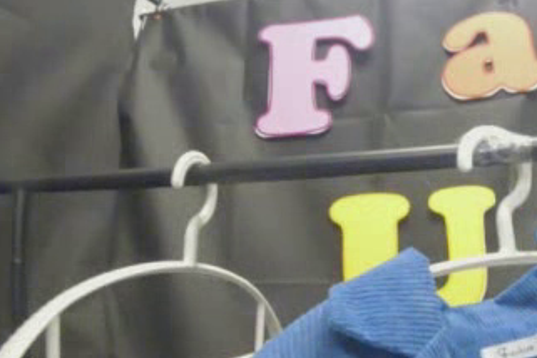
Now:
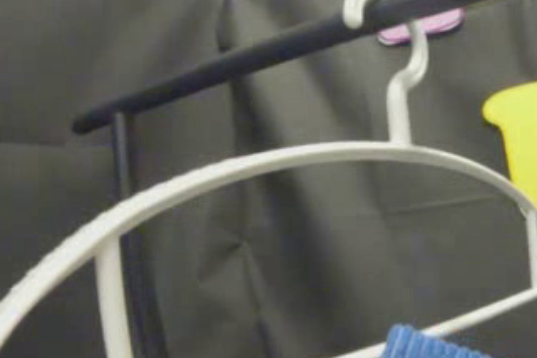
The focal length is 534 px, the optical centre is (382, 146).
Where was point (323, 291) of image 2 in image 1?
[168, 334]
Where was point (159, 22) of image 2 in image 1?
[71, 77]
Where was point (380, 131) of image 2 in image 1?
[235, 210]
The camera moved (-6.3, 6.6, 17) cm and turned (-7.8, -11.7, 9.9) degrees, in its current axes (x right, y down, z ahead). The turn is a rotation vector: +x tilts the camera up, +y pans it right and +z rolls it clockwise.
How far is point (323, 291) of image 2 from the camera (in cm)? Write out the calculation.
Same point in image 1: (168, 334)
Lens distortion: too large to triangulate
Depth ≈ 94.3 cm
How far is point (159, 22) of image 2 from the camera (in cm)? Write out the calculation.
Same point in image 1: (71, 77)
Lens distortion: too large to triangulate
Depth ≈ 104.6 cm
